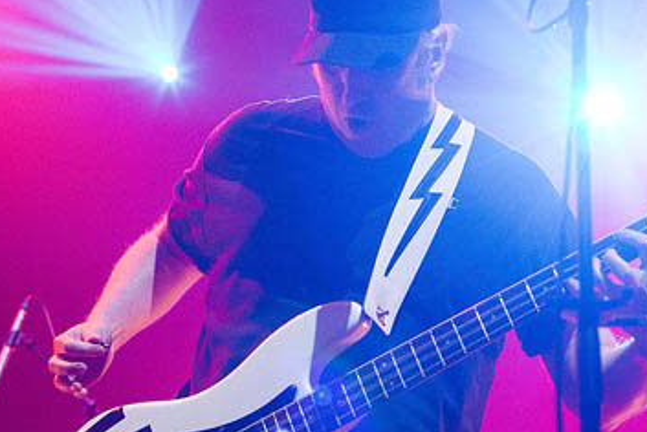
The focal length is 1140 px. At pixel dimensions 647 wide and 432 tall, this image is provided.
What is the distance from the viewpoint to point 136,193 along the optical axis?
6.34 meters

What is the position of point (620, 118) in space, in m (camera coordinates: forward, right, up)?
(5.64, 1.49, 0.49)

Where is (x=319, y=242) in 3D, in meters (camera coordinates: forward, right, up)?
(2.66, -0.01, -0.06)

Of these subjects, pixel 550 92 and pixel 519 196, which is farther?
pixel 550 92

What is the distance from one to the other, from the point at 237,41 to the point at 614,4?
208cm

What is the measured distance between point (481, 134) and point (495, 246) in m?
0.31

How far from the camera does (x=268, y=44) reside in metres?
6.41

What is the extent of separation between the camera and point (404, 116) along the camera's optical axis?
279 cm

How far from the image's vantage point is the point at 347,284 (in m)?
2.60

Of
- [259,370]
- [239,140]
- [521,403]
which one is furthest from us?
[521,403]

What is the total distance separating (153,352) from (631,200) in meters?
2.62

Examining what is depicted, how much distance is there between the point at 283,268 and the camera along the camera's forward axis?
2.63 meters

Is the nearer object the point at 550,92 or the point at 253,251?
the point at 253,251

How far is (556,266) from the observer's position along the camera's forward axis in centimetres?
249

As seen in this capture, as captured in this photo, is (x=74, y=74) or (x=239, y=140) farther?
(x=74, y=74)

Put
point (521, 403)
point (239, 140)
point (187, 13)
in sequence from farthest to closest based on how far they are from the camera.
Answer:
point (187, 13)
point (521, 403)
point (239, 140)

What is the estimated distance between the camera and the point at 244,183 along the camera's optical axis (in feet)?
9.31

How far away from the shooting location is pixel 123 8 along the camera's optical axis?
6.59 metres

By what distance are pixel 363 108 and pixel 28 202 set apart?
4.09 metres

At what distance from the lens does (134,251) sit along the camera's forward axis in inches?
120

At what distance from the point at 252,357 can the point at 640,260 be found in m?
0.85

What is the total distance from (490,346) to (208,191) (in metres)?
0.83

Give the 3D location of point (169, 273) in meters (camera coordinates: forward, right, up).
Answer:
(3.00, -0.40, -0.15)
